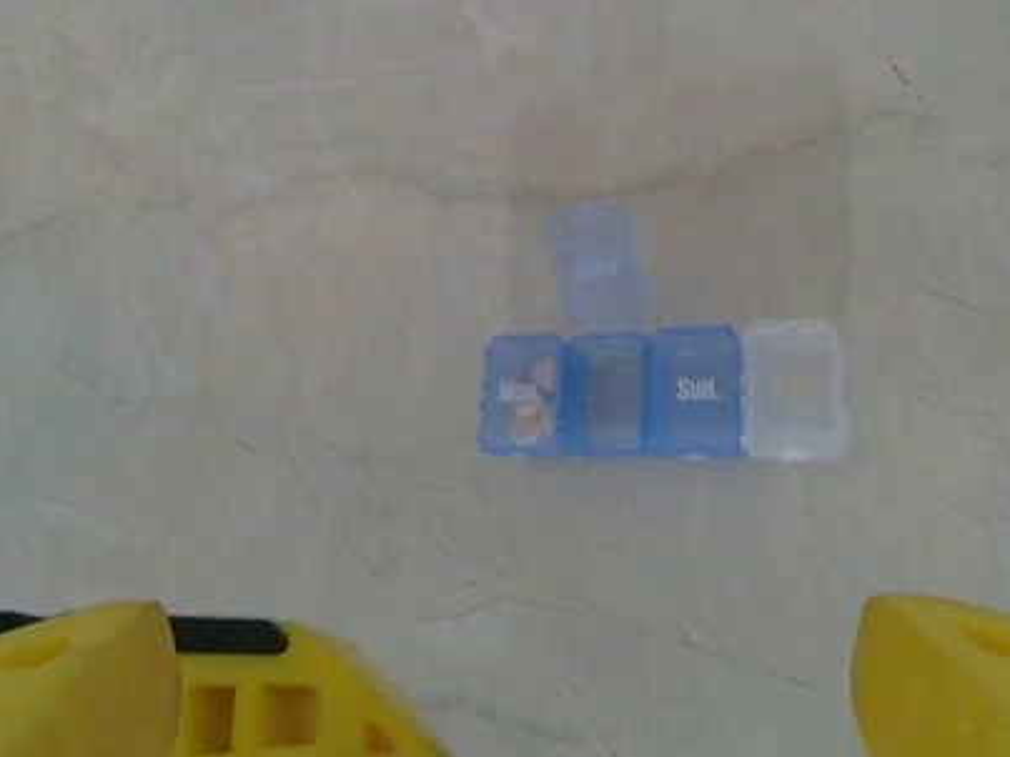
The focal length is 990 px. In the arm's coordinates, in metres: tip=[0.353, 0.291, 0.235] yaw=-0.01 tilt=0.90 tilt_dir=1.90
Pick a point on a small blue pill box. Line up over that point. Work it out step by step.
Small blue pill box: pixel (697, 362)
Spot straight below the gripper: (815, 655)
Error right in the image ≈ -0.023 m
Error up in the image ≈ 0.084 m
Image right, in the arm's axes = (cos(yaw), sin(yaw)) = (cos(-0.01), sin(-0.01)) = (1.000, -0.010)
Image up, in the arm's axes = (-sin(yaw), cos(yaw)) = (0.010, 1.000)
Move = error right · image right + error up · image up = -0.023 · (1.000, -0.010) + 0.084 · (0.010, 1.000) = (-0.022, 0.084) m
Goal = tip + move = (0.353, 0.291) + (-0.022, 0.084) = (0.331, 0.375) m
Distance to move = √((-0.022)² + 0.084²) = 0.087 m
Already lined up (within 0.02 m)? 0.087 ≥ 0.02, so no
